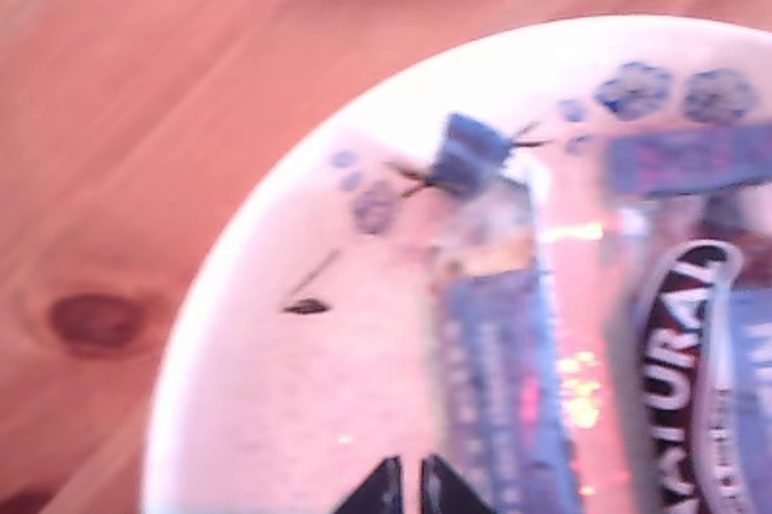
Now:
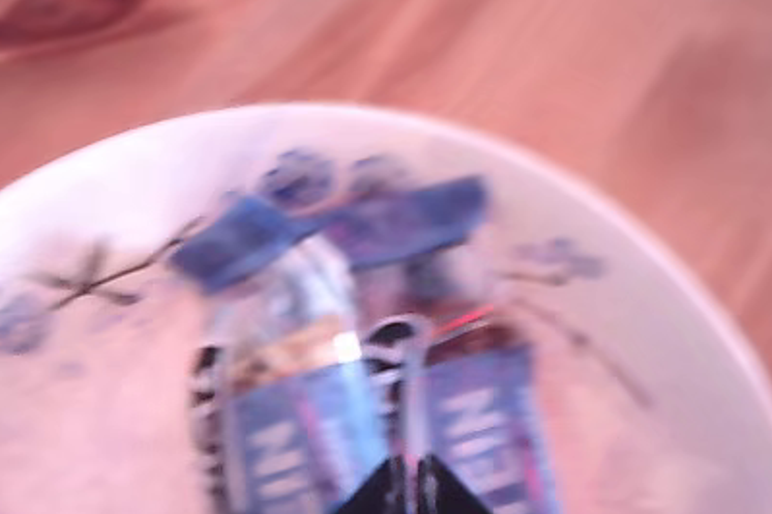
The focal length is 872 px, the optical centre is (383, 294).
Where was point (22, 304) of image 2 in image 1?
[380, 189]
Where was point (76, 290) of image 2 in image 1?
[422, 182]
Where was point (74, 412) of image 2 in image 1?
[412, 291]
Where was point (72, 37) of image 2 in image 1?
out of view
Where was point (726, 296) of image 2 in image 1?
out of view
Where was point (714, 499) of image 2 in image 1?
out of view
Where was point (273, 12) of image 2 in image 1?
out of view
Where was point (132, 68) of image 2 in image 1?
out of view
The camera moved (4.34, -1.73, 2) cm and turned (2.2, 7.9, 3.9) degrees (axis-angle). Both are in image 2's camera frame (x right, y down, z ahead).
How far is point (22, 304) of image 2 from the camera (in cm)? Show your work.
In image 1: (380, 189)
Lens distortion: small
With the camera's turn undone = (380, 189) rotated by (-2.2, -7.9, -3.9) degrees = (253, 226)
Disparity in x = 253 - 22 = 231 px
Pixels from centre = 253 - 383 = -130 px
Depth = (focal length · move right - pixels from centre · move ahead) / disparity = (872 · 4.34 - (-130) · 2) / 231 = (3784.48 - (-260)) / 231 = 4044.48 / 231 = 17.5 cm
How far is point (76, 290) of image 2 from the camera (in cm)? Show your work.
In image 1: (422, 182)
Lens distortion: small
With the camera's turn undone = (422, 182) rotated by (-2.2, -7.9, -3.9) degrees = (295, 217)
Disparity in x = 295 - 76 = 219 px
Pixels from centre = 295 - 383 = -88 px
Depth = (focal length · move right - pixels from centre · move ahead) / disparity = (872 · 4.34 - (-88) · 2) / 219 = (3784.48 - (-176)) / 219 = 3960.48 / 219 = 18.1 cm
